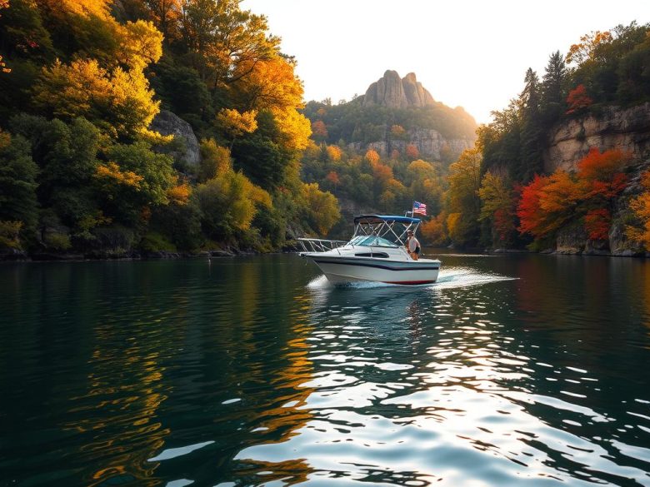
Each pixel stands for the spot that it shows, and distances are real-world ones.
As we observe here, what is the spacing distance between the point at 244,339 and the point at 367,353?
114 inches

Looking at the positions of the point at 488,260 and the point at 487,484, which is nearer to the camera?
the point at 487,484

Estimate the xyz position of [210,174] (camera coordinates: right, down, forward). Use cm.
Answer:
(-1336, -816, 5321)

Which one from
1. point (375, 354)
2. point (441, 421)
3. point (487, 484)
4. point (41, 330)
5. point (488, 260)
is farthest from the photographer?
point (488, 260)

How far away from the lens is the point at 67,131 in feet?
120

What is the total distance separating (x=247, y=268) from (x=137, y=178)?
15.0 m

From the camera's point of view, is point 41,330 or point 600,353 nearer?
point 600,353

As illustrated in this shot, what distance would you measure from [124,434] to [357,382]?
3.26m

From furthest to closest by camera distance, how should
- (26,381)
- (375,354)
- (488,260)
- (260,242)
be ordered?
1. (260,242)
2. (488,260)
3. (375,354)
4. (26,381)

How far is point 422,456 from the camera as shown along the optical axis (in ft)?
14.1

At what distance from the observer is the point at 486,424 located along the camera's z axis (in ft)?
16.8

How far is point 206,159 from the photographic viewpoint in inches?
2119

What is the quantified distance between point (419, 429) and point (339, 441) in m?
0.94

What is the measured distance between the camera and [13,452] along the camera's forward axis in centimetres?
468

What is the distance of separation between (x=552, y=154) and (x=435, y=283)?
55721 millimetres

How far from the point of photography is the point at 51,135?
3659cm

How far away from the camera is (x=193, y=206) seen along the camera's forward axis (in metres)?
45.2

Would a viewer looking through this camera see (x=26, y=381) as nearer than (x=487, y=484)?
No

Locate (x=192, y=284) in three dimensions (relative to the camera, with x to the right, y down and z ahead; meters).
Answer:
(-6.01, 1.87, 20.67)

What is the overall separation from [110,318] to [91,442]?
27.1ft

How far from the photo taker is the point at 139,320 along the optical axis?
480 inches

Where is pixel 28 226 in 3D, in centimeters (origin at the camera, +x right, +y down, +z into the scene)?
(-2179, -129, 3449)

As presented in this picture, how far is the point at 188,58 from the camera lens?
58.9 m
